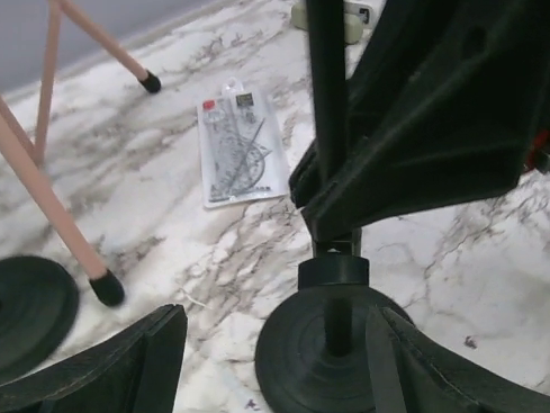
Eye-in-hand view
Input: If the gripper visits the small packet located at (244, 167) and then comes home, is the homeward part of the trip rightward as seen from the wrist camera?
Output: Yes.
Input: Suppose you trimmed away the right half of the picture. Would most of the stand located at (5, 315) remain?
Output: Yes.
